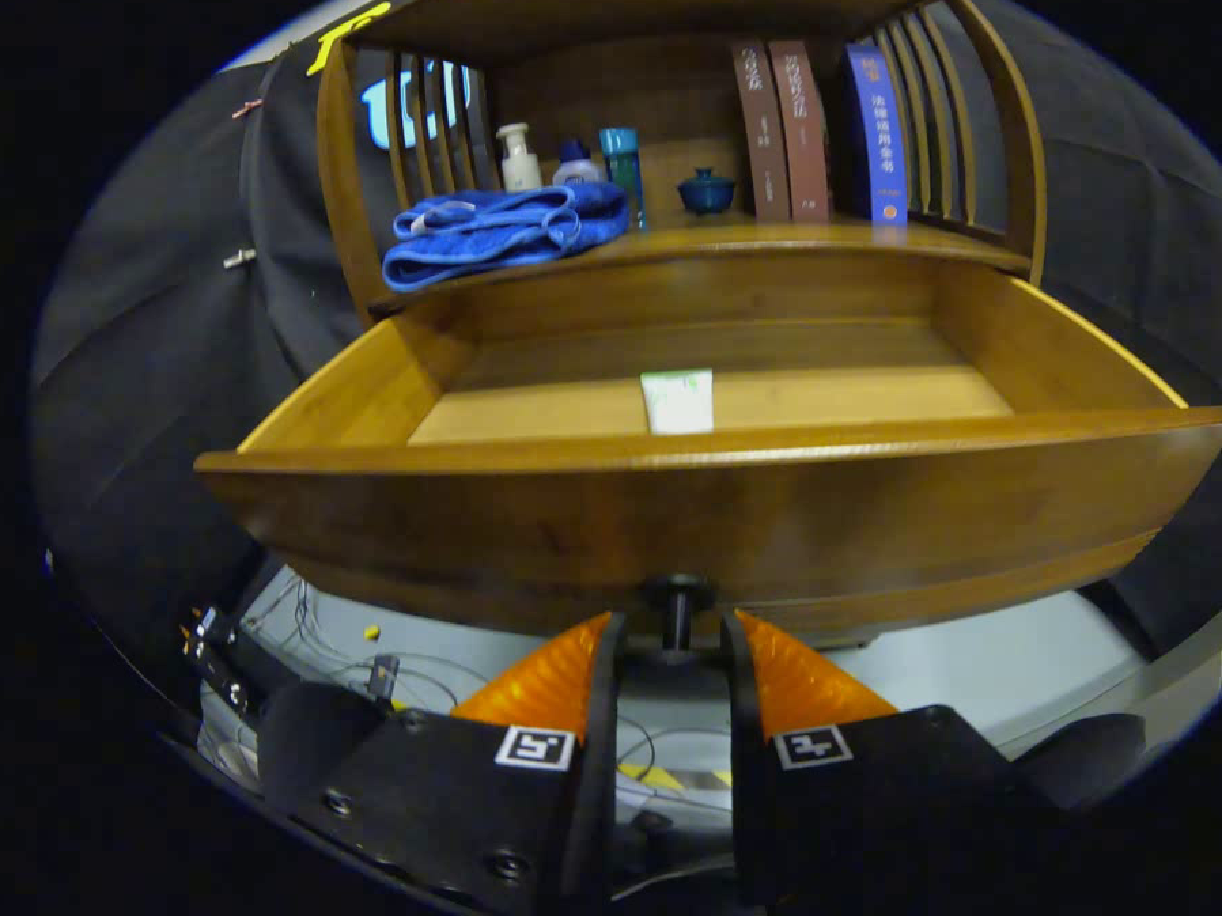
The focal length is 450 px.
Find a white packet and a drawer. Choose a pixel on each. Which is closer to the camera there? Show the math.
White packet: at (678, 401), depth ≈ 30.4 cm
Drawer: at (707, 508), depth ≈ 11.3 cm
Comparison: 11.3 < 30.4
Answer: drawer
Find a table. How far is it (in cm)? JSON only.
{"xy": [751, 243], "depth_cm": 25.3}
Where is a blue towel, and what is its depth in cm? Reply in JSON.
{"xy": [506, 230], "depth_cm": 26.1}
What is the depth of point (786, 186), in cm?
36.7
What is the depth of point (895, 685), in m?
0.325
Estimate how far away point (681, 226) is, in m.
0.358
